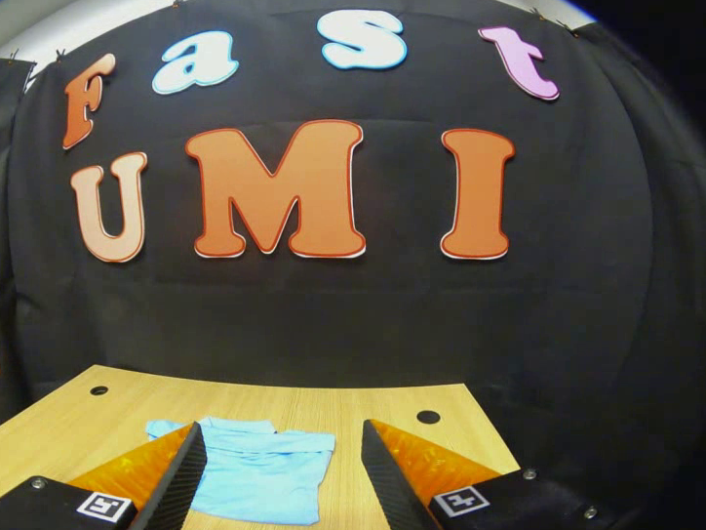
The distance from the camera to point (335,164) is 57.3 centimetres.
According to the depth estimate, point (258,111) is 54.2 centimetres from the camera.
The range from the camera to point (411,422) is 56.4 centimetres.
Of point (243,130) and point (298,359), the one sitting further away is point (298,359).
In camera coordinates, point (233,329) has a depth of 63.5 centimetres.
